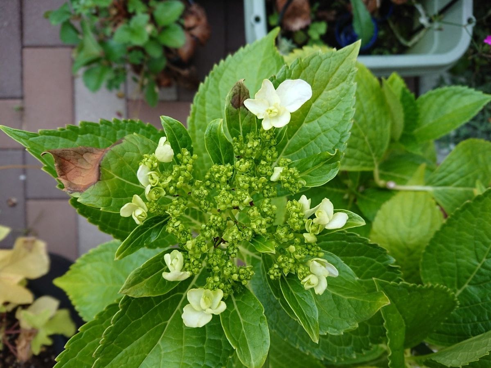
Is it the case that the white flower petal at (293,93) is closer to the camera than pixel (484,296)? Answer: yes
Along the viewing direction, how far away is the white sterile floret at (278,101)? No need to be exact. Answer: about 415 mm
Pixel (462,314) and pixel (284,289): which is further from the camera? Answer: pixel (462,314)
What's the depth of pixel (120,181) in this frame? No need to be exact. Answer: about 429 mm
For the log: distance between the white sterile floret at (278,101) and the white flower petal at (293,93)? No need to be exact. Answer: about 13 mm
